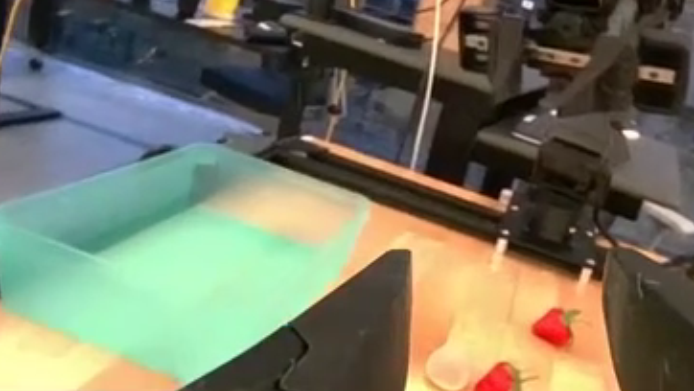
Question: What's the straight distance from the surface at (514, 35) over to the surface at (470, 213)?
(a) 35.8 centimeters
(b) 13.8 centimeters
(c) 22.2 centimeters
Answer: (a) 35.8 centimeters

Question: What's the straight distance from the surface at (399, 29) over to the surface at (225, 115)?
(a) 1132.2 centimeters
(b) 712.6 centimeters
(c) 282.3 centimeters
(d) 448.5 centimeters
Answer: (c) 282.3 centimeters

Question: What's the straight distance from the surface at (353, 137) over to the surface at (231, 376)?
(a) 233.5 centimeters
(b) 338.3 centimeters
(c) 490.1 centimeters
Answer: (b) 338.3 centimeters

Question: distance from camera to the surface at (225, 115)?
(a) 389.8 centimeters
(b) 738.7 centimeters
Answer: (a) 389.8 centimeters

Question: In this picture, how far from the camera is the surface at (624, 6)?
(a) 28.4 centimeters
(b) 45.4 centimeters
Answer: (b) 45.4 centimeters

